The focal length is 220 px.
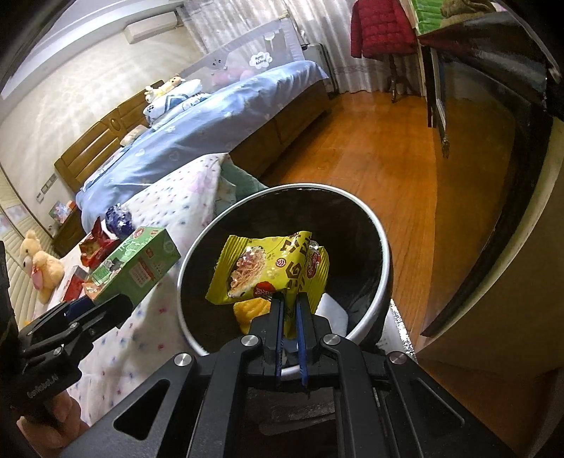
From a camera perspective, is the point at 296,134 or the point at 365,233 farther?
the point at 296,134

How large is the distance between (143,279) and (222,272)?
0.071m

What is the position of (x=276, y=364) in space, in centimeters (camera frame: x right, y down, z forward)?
(-0.3, 4.5, 7.1)

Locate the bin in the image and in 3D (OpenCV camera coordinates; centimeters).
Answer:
(382, 278), at (6.7, 2.5, 13.9)

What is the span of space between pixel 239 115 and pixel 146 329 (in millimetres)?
939

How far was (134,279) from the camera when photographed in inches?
5.11

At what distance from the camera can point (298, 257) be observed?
0.117 metres

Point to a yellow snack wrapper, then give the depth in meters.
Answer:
(261, 270), 0.117 meters

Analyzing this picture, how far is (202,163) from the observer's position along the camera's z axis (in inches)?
14.14

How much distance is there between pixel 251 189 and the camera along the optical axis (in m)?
0.478

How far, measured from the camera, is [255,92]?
0.897m

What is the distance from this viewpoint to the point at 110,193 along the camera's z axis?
0.523 metres

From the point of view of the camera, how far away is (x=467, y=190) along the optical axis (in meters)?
0.203

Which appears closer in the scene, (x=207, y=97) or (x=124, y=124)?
(x=207, y=97)

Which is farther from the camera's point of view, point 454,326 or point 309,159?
point 309,159

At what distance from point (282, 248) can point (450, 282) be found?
0.892 feet

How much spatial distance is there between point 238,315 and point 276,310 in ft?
0.487

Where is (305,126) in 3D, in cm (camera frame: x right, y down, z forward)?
(13.2, -78.7, 132.2)

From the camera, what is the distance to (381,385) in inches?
2.41
